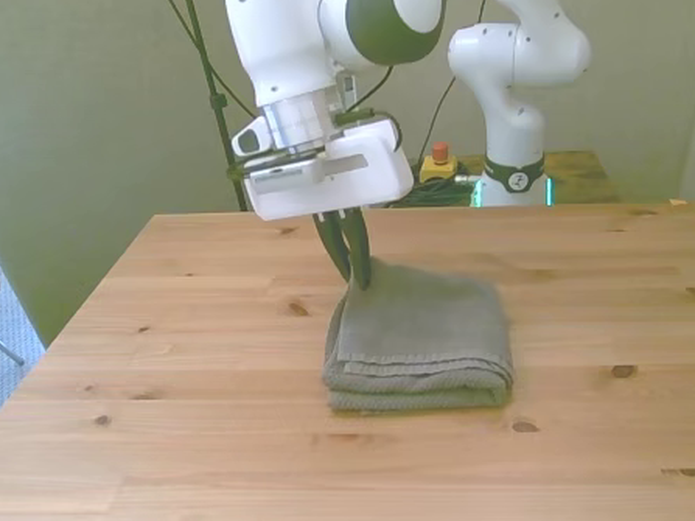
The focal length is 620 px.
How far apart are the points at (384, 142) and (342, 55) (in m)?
0.106
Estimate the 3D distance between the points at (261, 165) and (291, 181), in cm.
3.8
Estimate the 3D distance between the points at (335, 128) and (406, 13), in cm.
13.6
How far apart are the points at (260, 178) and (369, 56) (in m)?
0.191
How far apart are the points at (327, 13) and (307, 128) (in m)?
0.120
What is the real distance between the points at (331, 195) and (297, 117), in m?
0.091
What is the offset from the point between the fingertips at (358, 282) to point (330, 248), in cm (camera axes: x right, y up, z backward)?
-3.0, 4.0, 1.7
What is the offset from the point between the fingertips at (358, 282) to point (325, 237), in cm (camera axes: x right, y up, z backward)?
-3.5, 5.2, 2.1
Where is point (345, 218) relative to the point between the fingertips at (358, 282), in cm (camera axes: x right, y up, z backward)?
-0.9, 7.2, 4.4
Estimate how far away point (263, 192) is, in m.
0.705
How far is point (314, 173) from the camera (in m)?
0.667
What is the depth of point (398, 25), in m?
0.579
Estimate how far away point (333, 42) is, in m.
0.635
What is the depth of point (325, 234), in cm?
70.0
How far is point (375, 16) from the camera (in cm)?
57.6
